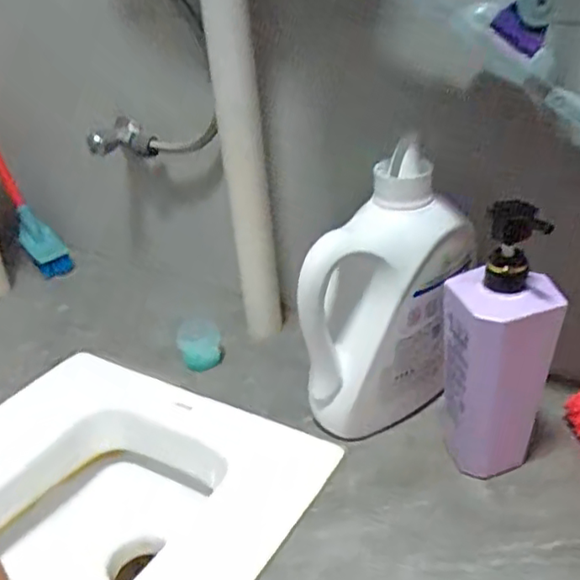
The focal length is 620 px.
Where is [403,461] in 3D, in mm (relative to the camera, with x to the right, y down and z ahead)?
(123, 186, 653)

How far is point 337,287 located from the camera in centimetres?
63.6

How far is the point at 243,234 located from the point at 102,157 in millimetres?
259

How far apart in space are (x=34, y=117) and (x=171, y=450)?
60.8 centimetres

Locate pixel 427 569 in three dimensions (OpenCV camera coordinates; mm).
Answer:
(124, 252, 534)

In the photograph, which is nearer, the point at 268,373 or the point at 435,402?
the point at 435,402

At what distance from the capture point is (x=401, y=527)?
1.912ft

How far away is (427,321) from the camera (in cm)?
59.5

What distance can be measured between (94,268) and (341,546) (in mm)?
721

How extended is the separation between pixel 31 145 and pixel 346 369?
713 mm

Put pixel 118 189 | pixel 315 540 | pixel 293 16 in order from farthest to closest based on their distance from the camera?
pixel 118 189, pixel 293 16, pixel 315 540

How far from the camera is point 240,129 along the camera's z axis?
886 mm

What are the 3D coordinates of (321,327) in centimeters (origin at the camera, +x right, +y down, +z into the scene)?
(3.4, 4.1, 66.5)

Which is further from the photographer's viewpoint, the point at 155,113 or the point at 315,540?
the point at 155,113

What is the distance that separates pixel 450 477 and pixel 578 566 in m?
0.150

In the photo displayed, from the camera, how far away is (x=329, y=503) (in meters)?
0.629

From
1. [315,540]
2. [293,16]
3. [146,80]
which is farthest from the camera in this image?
[146,80]

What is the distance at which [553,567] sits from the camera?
51.5 cm

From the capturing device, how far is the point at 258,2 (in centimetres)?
73.8

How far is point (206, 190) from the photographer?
96.9 centimetres

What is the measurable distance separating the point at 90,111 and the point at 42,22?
5.01 inches

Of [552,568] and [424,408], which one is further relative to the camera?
[424,408]

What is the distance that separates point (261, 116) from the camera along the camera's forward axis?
33.88 inches
